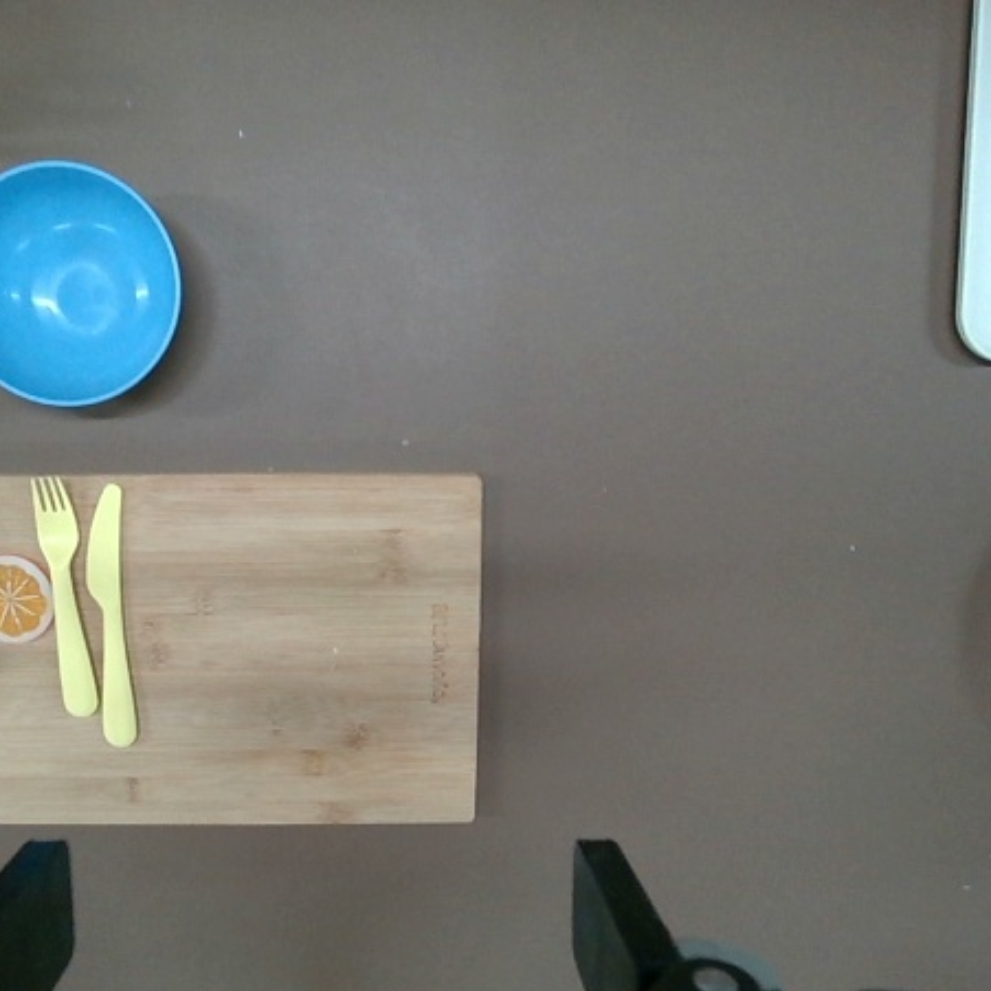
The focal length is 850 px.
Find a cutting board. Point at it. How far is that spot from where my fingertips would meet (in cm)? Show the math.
Where the fingertips would meet: at (324, 858), depth ≈ 16.4 cm
Cutting board: at (229, 649), depth ≈ 55.7 cm
Ahead = object depth - fingertip depth = 55.7 - 16.4 = 39.3 cm
Right of the fingertips ≈ -8.7 cm
Down from the fingertips ≈ 1.1 cm
Straight-line distance = √(ahead² + right² + down²) = √(39.3² + (-8.7)² + 1.1²) = 40.3 cm
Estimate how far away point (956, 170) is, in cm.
52.7
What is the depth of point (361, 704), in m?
0.564
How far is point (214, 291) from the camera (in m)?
0.533
